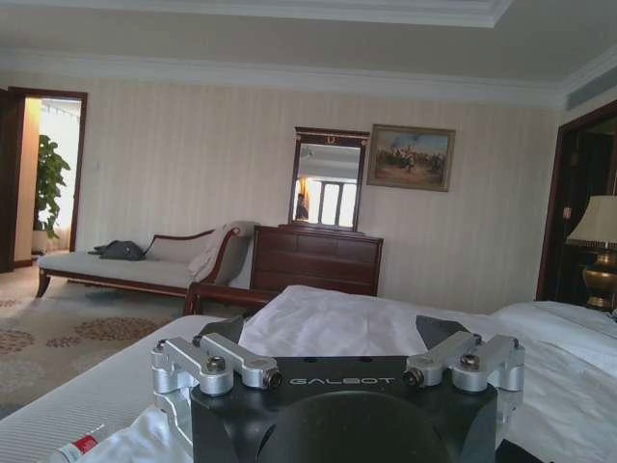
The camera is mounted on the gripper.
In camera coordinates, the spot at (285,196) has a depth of 3.77 m.
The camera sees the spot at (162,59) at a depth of 3.81 m.
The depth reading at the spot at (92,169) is 3.96 m.
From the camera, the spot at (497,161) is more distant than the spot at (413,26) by 0.81 m.
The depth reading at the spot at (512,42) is 2.84 m.
